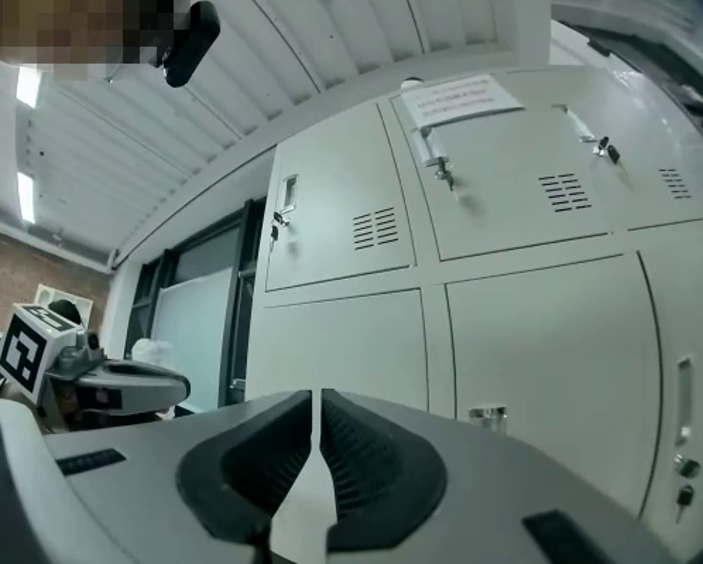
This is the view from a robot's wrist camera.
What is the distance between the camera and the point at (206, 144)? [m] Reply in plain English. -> In camera coordinates, the point at (206, 144) has a depth of 1.342 m.
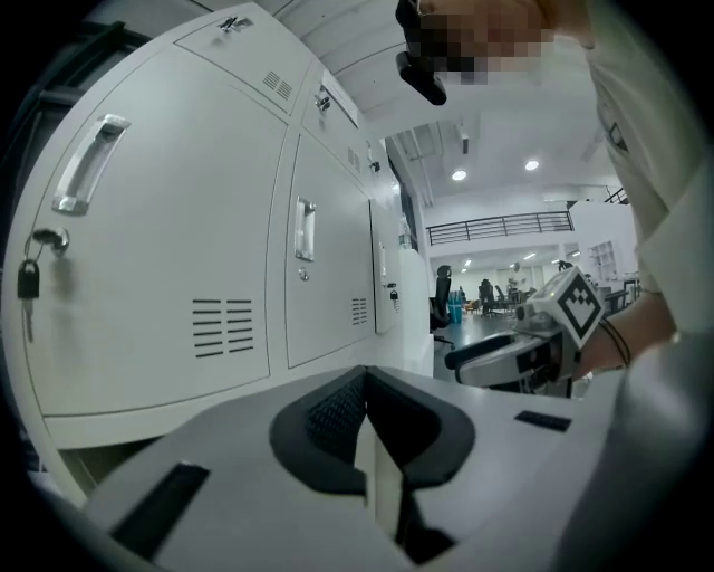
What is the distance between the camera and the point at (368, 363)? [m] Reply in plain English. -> In camera coordinates, the point at (368, 363) has a depth of 0.426 m.
